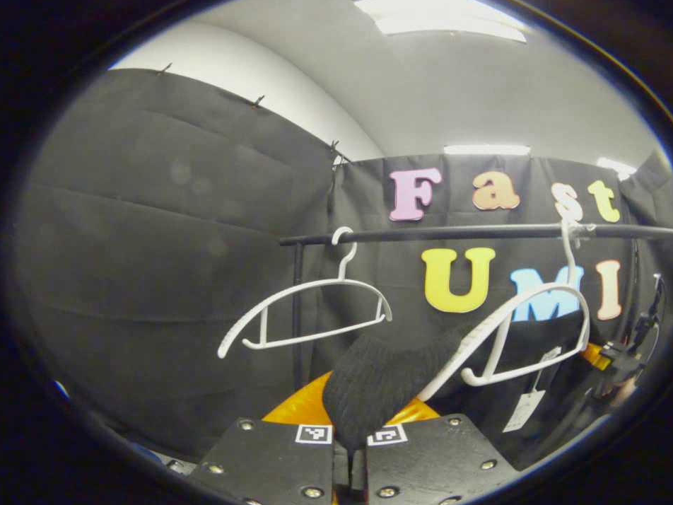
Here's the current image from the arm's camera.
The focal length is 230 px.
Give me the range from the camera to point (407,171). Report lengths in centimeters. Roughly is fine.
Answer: about 114 centimeters
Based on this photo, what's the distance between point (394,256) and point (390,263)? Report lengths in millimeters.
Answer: about 41 millimeters
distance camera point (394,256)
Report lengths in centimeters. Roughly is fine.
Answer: about 103 centimeters
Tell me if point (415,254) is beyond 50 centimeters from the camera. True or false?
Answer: true
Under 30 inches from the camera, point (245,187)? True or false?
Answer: false
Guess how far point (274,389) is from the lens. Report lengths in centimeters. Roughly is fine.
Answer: about 86 centimeters
